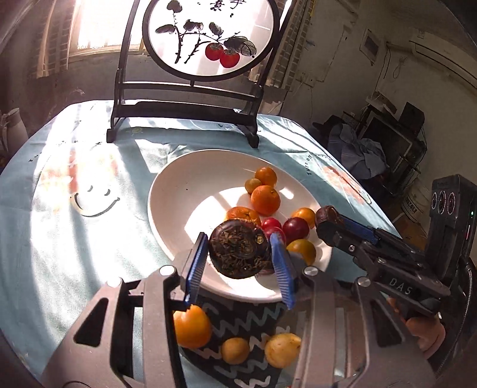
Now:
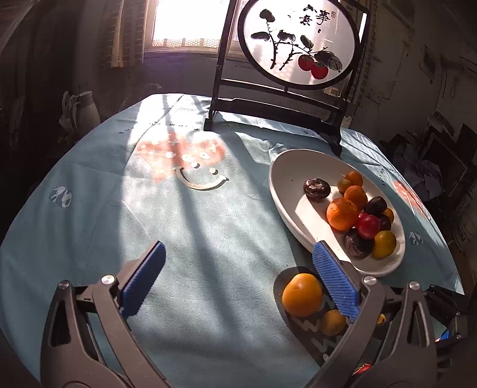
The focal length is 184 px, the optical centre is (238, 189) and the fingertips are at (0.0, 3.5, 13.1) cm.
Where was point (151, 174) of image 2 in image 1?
[51, 205]
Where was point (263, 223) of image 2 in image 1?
[149, 246]
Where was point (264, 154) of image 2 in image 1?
[162, 161]
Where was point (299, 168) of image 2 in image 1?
[197, 173]
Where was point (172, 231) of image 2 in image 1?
[68, 265]
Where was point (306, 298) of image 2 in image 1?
[193, 331]
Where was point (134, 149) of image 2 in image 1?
[39, 179]
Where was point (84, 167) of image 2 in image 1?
[3, 206]
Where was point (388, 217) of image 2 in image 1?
[306, 220]
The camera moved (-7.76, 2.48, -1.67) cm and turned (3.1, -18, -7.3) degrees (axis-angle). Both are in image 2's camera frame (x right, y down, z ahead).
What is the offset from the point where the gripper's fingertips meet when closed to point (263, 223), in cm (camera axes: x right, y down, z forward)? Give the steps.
Match in image 1: (149, 246)
Lens distortion: too large to triangulate
Depth: about 21.9 cm
Right of the camera = (x - centre x) * depth / focal length = (263 - 238) * 21.9 / 184 = 3.0 cm
Down from the camera = (y - centre y) * depth / focal length = (223 - 189) * 21.9 / 184 = 4.0 cm
Offset = (right, down, depth) - fingertips = (3.0, 4.0, 21.9) - (0.0, 3.5, 13.1) = (3.0, 0.5, 8.8) cm
Is that point where the fingertips would close? no
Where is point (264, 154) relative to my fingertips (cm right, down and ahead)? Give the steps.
Match in image 1: (162, 161)
Lens distortion: too large to triangulate
Depth: about 34.3 cm
Right of the camera: about 5.0 cm
Down from the camera: about -6.7 cm
Offset = (right, down, depth) - fingertips = (5.0, -6.7, 34.3) - (0.0, 3.5, 13.1) = (5.0, -10.2, 21.2) cm
Is that point where the fingertips would close? no
